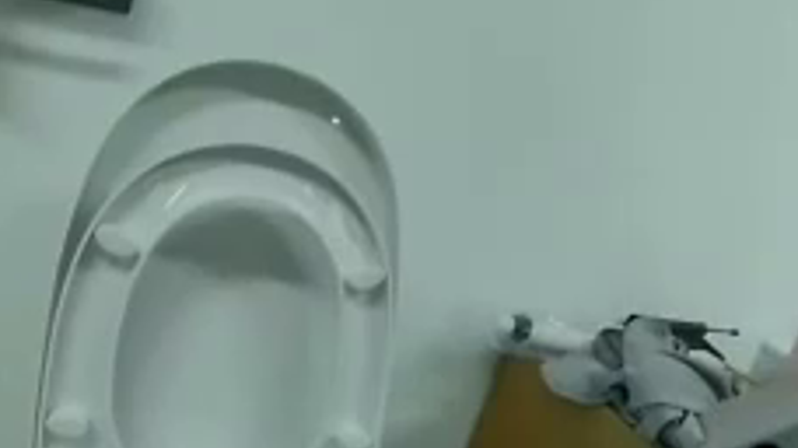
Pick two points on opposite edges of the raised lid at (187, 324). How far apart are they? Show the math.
Physical size ~ 34.7 cm
Endpoints: (52, 315), (390, 338)
Size in pixels = sqrt((390 - 52)**2 + (338 - 315)**2) = 339 px
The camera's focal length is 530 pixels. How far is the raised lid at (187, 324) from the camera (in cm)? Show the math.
Distance from the camera = focal length * physical size / size in pixels = 530 * 34.7 / 339 = 54.3 cm
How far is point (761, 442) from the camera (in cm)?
15.3
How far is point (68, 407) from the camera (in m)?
0.475
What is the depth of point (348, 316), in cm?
55.0
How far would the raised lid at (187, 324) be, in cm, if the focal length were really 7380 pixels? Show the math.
Distance from the camera = focal length * physical size / size in pixels = 7380 * 34.7 / 339 = 755.4 cm
